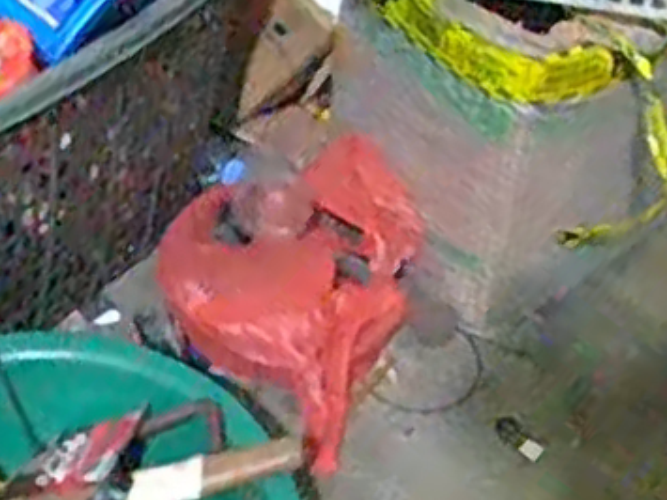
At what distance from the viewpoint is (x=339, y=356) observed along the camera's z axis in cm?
95.5

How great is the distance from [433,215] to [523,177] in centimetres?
9.2

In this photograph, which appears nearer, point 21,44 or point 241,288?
point 21,44

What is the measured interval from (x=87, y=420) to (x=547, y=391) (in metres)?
0.415

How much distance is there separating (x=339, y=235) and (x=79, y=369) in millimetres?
272

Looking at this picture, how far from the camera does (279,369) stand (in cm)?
95.0

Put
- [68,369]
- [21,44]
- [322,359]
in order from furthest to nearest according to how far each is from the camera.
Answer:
[322,359] → [68,369] → [21,44]

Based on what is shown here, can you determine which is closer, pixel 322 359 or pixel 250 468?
pixel 250 468

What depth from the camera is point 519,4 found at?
0.852 metres

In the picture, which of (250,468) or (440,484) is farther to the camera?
(440,484)

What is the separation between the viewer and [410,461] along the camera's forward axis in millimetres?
948

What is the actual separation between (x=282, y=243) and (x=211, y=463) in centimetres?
27.3

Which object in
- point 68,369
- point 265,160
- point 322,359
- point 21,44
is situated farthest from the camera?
point 265,160

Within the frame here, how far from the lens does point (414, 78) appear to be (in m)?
0.915

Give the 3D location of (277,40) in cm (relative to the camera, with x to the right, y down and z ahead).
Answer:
(-5.3, -19.9, 107.1)

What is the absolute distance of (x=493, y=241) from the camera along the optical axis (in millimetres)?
985

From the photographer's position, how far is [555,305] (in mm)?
1017

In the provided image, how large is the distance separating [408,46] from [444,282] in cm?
22.3

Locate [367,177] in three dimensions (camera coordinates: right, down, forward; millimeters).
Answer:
(30, -64, 1000)

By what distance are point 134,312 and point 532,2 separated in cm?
44.2

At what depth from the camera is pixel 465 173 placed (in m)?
0.943

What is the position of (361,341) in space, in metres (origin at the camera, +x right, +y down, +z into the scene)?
(0.024, 0.077, 0.979)

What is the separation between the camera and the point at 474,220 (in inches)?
38.34
